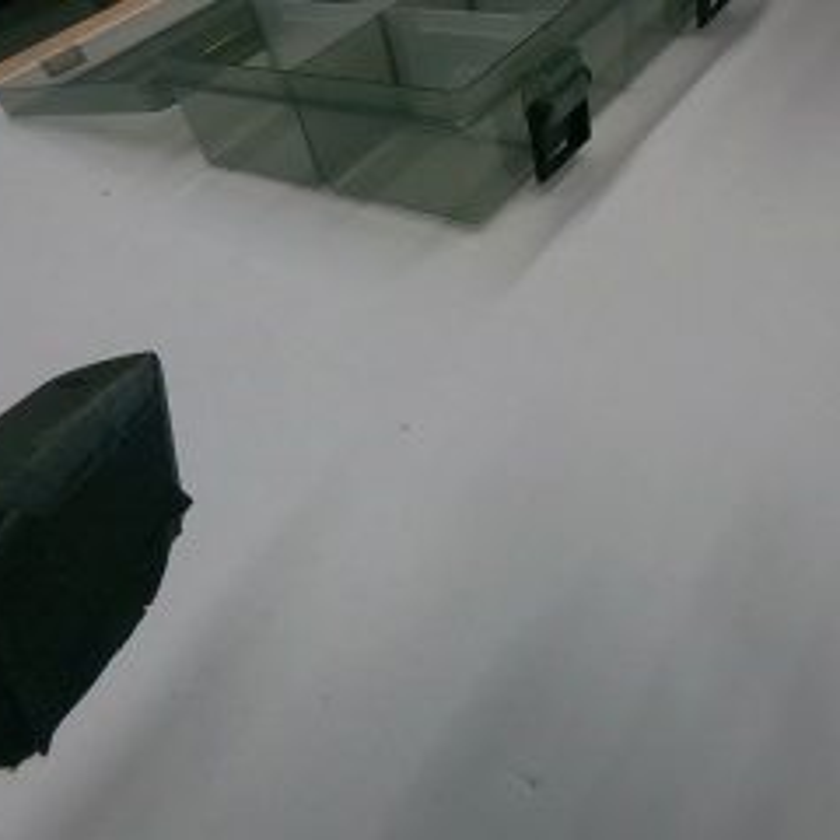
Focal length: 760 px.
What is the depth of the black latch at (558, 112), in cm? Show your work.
Actual size ≈ 3.3 cm
Endpoints: (558, 50), (558, 169)
Size in pixels = 169 - 50 = 119 px
Depth = focal length * actual size / size in pixels = 760 * 3.3 / 119 = 21.1 cm
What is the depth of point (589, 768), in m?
0.119
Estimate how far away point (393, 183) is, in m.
0.232
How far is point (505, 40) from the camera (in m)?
0.229
